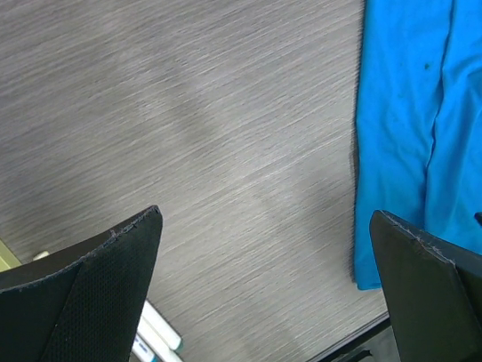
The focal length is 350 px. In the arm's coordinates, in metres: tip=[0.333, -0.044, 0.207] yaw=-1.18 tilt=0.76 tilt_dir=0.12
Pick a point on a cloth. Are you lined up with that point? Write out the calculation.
Cloth: at (445, 17)
Where the gripper would land if lowered vertically: (222, 160)
Error right in the picture ≈ 0.234 m
Error up in the picture ≈ 0.144 m
Picture right, in the arm's axes = (cos(yaw), sin(yaw)) = (cos(-1.18), sin(-1.18)) = (0.381, -0.925)
Picture up, in the arm's axes = (-sin(yaw), cos(yaw)) = (0.925, 0.381)
Move = error right · picture right + error up · picture up = 0.234 · (0.381, -0.925) + 0.144 · (0.925, 0.381) = (0.222, -0.162) m
Target = tip + move = (0.333, -0.044) + (0.222, -0.162) = (0.555, -0.206) m
Length of the move = √(0.222² + (-0.162)²) = 0.275 m
Lined up (within 0.02 m)? 0.275 ≥ 0.02, so no
